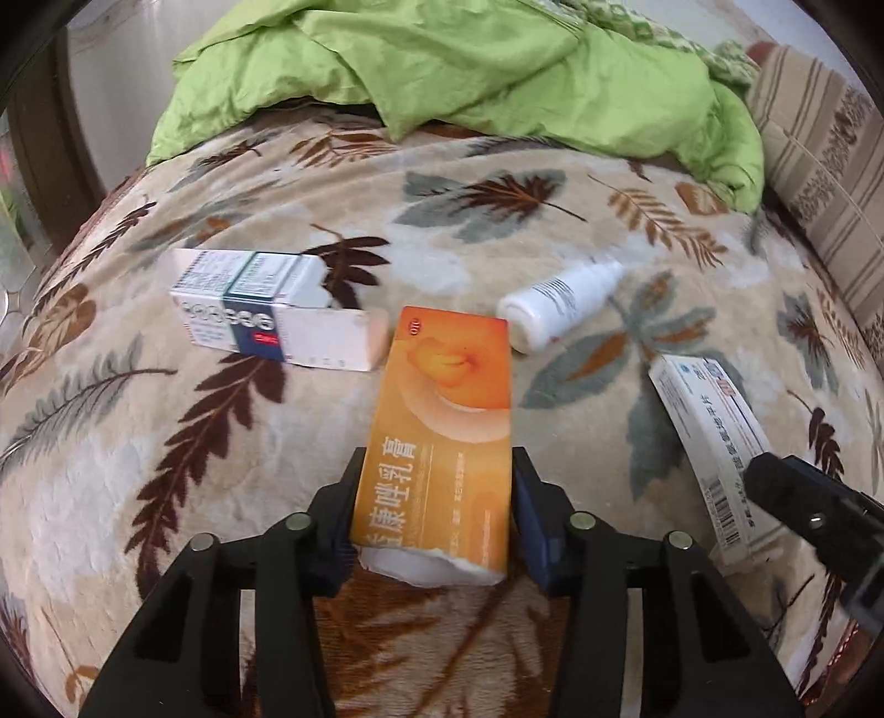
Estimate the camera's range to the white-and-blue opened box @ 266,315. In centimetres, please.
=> 13.0 centimetres
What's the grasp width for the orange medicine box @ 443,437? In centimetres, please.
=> 4.5 centimetres
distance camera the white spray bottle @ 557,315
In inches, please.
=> 5.6 inches
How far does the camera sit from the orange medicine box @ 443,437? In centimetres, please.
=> 10.6 centimetres
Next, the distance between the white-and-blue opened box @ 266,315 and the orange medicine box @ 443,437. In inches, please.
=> 3.6 inches
